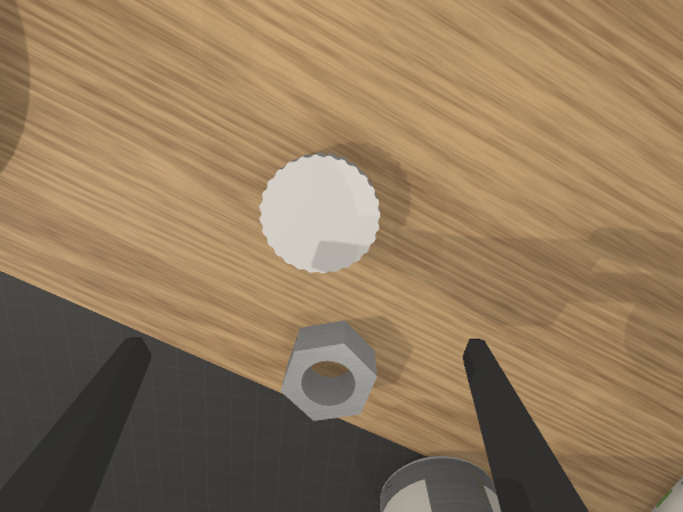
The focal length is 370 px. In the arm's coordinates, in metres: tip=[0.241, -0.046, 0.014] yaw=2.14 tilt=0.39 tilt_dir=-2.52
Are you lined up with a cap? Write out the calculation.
Cap: at (320, 212)
Spot straight below the gripper: (322, 264)
Error right in the picture ≈ 0.001 m
Error up in the picture ≈ 0.028 m
Picture right, in the arm's axes = (cos(yaw), sin(yaw)) = (cos(2.14), sin(2.14)) = (-0.539, 0.842)
Picture up, in the arm's axes = (-sin(yaw), cos(yaw)) = (-0.842, -0.539)
Move = error right × picture right + error up × picture up = 0.001 × (-0.539, 0.842) + 0.028 × (-0.842, -0.539) = (-0.024, -0.014) m
New position = tip + move = (0.241, -0.046) + (-0.024, -0.014) = (0.217, -0.060) m
Length of the move = √((-0.024)² + (-0.014)²) = 0.028 m
Lined up (within 0.02 m)? 0.028 ≥ 0.02, so no
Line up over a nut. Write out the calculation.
Nut: at (323, 388)
Spot straight below the gripper: (322, 264)
Error right in the picture ≈ 0.000 m
Error up in the picture ≈ -0.061 m
Picture right, in the arm's axes = (cos(yaw), sin(yaw)) = (cos(2.14), sin(2.14)) = (-0.539, 0.842)
Picture up, in the arm's axes = (-sin(yaw), cos(yaw)) = (-0.842, -0.539)
Move = error right × picture right + error up × picture up = 0.000 × (-0.539, 0.842) + (-0.061) × (-0.842, -0.539) = (0.051, 0.033) m
New position = tip + move = (0.241, -0.046) + (0.051, 0.033) = (0.292, -0.013) m
Length of the move = √(0.051² + 0.033²) = 0.061 m
Lined up before the move (within 0.02 m)? 0.061 ≥ 0.02, so no
